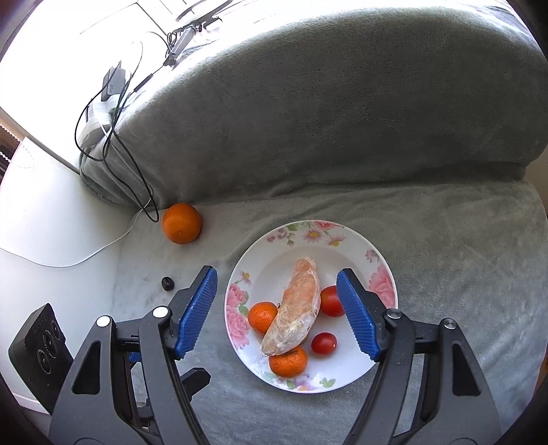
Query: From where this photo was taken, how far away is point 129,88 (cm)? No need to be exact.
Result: 23 cm from the camera.
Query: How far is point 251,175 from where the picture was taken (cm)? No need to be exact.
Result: Roughly 29 cm from the viewpoint.
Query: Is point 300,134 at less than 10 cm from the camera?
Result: No
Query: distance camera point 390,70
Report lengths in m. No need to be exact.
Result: It's 0.11 m away.
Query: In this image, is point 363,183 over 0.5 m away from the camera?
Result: No
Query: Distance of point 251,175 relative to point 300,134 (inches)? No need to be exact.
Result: Roughly 4 in.
